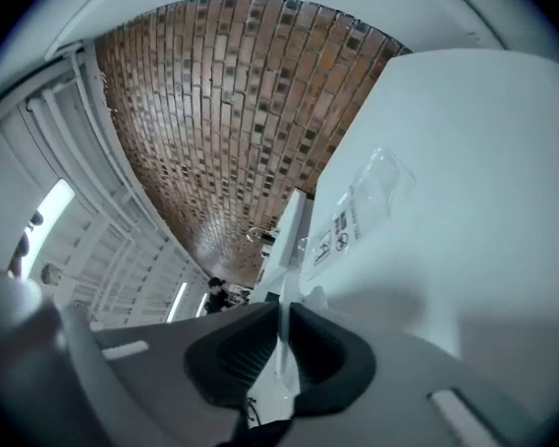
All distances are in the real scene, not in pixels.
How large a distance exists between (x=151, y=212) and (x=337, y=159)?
7.643 feet

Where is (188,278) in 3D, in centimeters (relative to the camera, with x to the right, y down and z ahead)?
(-287.3, 169.1, 406.1)

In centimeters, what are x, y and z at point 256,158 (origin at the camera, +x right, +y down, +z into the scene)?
(-12.8, -36.4, 79.2)

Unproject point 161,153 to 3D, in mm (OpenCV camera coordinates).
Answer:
(-896, -534, 905)

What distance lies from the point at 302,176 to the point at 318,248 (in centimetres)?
53.6

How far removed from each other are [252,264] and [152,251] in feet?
7.030

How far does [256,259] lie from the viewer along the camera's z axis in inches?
84.65

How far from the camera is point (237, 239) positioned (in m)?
1.738

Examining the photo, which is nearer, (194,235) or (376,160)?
(376,160)

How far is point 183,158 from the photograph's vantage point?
2.988ft

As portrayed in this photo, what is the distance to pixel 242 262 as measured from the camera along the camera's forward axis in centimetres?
249.6

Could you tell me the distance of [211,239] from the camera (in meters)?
1.999

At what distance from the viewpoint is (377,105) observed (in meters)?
0.300

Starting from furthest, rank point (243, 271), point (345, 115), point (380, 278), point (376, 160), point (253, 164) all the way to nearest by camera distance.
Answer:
point (243, 271)
point (253, 164)
point (345, 115)
point (376, 160)
point (380, 278)

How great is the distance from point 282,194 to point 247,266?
2.006 m

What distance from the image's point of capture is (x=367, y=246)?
0.198m

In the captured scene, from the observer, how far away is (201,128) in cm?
69.9

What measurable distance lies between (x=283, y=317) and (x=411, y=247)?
0.486ft

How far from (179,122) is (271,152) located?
1.937 feet

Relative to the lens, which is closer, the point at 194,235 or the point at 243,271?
the point at 194,235

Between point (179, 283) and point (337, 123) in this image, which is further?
point (179, 283)

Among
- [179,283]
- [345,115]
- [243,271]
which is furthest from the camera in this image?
[179,283]

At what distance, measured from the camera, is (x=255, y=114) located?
59.3 cm
